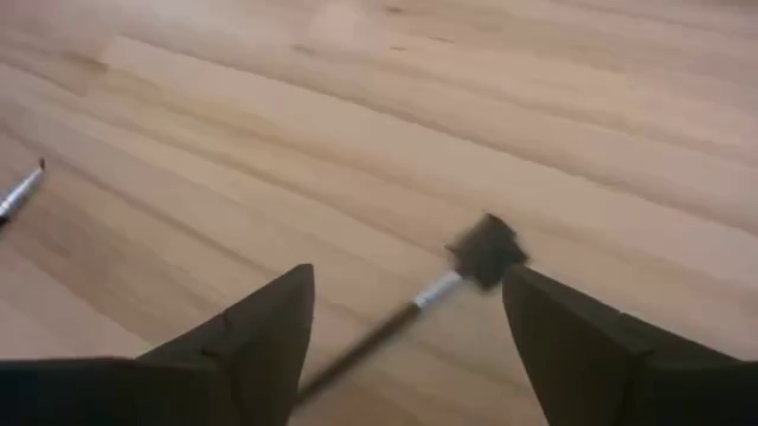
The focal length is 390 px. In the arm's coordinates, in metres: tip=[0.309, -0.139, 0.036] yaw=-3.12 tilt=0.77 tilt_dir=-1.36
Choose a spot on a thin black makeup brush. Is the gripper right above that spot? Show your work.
Thin black makeup brush: pixel (467, 266)
Spot straight below the gripper: (425, 307)
Gap right in the picture ~ 0.017 m
Gap up in the picture ~ 0.017 m
Picture right, in the arm's axes = (cos(yaw), sin(yaw)) = (cos(-3.12), sin(-3.12)) = (-1.000, -0.022)
Picture up, in the arm's axes = (-sin(yaw), cos(yaw)) = (0.022, -1.000)
Move = gap right * picture right + gap up * picture up = 0.017 * (-1.000, -0.022) + 0.017 * (0.022, -1.000) = (-0.017, -0.017) m
New position = tip + move = (0.309, -0.139) + (-0.017, -0.017) = (0.292, -0.156) m
Length of the move = sqrt((-0.017)**2 + (-0.017)**2) = 0.024 m
Lined up (within 0.02 m)? 0.024 >= 0.02, so no
